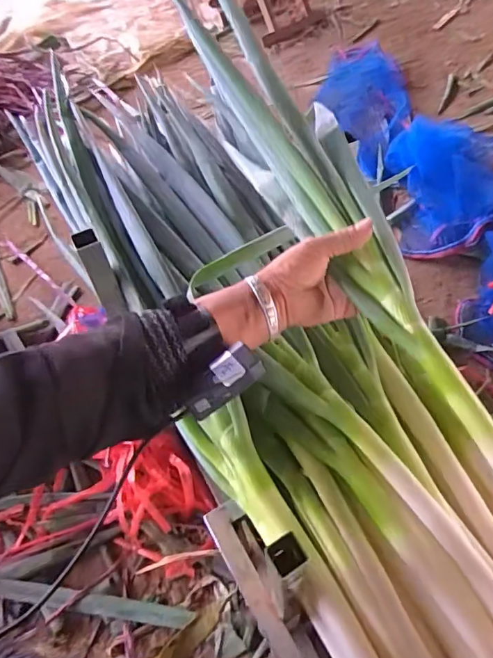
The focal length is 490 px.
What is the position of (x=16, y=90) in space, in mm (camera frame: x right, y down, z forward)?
(-615, -645, 1364)

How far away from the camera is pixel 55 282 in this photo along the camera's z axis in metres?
1.11

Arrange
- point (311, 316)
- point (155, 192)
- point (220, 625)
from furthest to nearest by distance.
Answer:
point (220, 625), point (155, 192), point (311, 316)

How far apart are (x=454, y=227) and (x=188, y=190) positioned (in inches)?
27.01

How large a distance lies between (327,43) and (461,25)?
0.47m

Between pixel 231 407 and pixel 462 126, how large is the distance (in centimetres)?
119.7

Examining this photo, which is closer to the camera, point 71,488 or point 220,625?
point 220,625

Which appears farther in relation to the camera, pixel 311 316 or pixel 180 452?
pixel 180 452

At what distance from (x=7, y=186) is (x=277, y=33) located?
3.498 feet

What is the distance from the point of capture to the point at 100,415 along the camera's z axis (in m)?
0.38

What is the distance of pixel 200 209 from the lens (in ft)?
2.13

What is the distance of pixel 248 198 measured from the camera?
64.7cm

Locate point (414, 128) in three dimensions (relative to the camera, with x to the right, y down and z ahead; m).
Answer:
(0.434, -0.515, 1.203)

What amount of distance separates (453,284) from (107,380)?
88.3 centimetres

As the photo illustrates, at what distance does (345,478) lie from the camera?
49.8cm

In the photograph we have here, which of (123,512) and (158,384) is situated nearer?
(158,384)

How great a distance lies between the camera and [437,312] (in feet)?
3.26

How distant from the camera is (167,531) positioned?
77.1 centimetres

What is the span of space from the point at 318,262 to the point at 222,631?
0.58 metres

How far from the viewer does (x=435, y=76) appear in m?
1.45

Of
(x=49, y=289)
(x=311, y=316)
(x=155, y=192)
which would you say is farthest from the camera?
(x=49, y=289)

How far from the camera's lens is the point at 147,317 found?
42.5cm

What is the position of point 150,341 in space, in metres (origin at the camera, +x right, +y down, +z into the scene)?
(-0.076, 0.010, 0.406)
